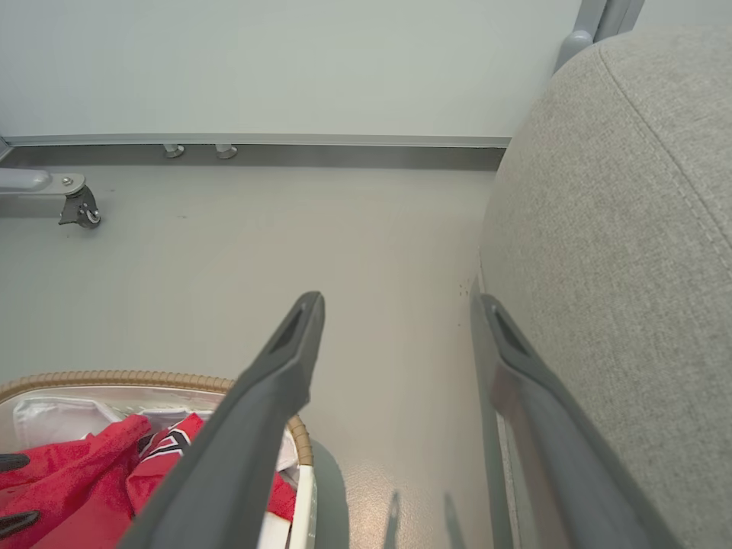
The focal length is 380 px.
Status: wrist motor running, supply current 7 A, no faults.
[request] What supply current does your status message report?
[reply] 7 A
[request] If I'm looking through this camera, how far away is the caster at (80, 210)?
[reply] Approximately 0.550 m.
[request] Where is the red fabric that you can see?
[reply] The red fabric is in the container with the tan woven-looking rim.
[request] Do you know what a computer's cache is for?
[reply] A cache keeps frequently used data close at hand so it can be fetched faster.
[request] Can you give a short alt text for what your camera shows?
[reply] A robot gripper points over a smooth floor between a rounded grey upholstered piece and a container of fabric, with a white panel behind.
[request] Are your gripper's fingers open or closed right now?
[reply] They are open.
